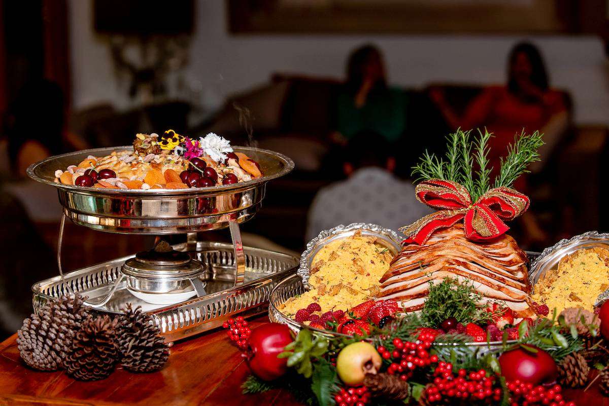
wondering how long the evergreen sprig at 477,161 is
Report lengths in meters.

0.19 m.

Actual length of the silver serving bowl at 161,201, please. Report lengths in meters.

0.39 m.

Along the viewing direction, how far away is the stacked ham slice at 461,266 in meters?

1.51 m.

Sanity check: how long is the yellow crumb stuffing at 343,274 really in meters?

0.18 m.

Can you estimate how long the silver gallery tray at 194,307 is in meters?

0.41 m.

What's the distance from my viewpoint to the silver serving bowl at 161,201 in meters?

1.59 m.

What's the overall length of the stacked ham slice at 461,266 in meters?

0.20 m.

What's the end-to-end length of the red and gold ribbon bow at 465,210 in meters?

0.19 m.

